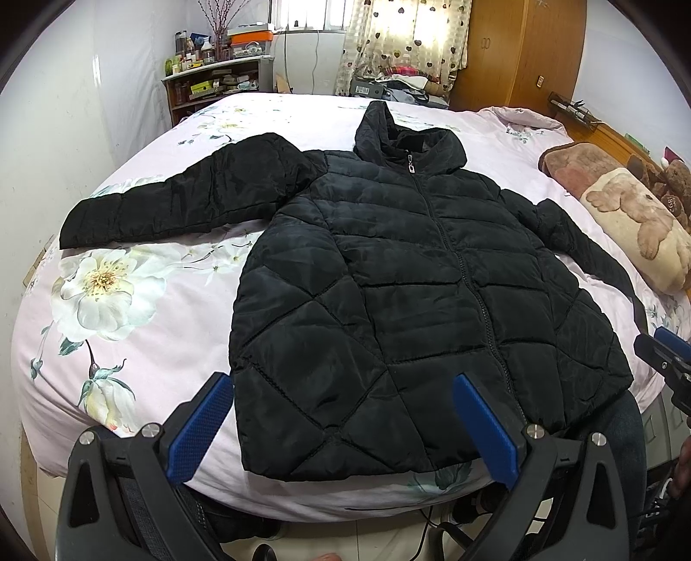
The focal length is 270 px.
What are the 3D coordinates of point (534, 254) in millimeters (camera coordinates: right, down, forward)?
(283, -61, 310)

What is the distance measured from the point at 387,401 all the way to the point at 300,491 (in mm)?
109

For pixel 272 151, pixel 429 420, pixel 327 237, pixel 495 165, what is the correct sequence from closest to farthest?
pixel 429 420 < pixel 327 237 < pixel 272 151 < pixel 495 165

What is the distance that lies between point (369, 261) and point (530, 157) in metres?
1.040

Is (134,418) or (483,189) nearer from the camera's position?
(134,418)

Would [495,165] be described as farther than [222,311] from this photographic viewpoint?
Yes

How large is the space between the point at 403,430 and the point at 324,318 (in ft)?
0.359

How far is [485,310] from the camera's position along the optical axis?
0.758 ft

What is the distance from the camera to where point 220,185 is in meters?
0.292

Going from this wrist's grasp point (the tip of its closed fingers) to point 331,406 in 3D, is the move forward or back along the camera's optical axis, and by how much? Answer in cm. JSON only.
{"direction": "forward", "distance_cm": 5.0}

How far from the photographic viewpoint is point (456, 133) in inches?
28.88

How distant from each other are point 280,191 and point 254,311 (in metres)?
0.188

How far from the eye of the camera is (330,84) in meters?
1.552

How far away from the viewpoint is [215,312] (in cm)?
23.8

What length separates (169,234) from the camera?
0.980ft

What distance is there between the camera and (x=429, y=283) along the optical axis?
0.827 ft

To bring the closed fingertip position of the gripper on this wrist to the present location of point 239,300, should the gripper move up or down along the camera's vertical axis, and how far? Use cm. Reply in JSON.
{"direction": "up", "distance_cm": 3.2}

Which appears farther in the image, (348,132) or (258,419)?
(348,132)

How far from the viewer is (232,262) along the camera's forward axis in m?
0.280

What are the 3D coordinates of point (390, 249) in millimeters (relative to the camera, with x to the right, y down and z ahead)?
(53, -51, 280)

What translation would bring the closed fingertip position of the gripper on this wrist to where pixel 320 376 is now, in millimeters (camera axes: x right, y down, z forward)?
(-15, 25, 63)

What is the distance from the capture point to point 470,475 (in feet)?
0.595

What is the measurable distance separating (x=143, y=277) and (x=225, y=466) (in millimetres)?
236

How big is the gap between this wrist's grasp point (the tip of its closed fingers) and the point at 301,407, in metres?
0.068

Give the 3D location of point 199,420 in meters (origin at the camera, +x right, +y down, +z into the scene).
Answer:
(-0.050, 0.044, 0.077)

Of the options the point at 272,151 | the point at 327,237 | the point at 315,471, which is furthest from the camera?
the point at 272,151

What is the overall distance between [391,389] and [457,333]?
7.7cm
